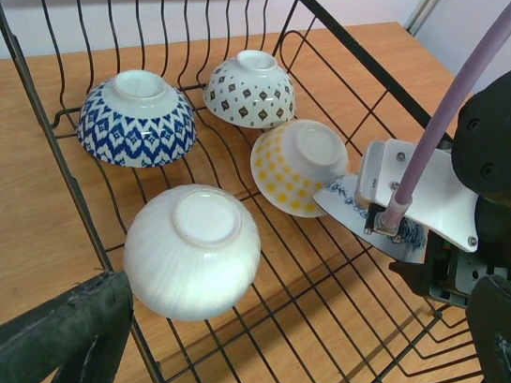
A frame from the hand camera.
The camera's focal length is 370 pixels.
Of the two sideways gaps around the blue zigzag bowl near x=136, y=118, is the gap to the left border the larger one?
Answer: No.
Hit the blue zigzag bowl near x=136, y=118 sideways toward the nearest side edge of the frame. Which way is that, left or right?
Answer: Left.
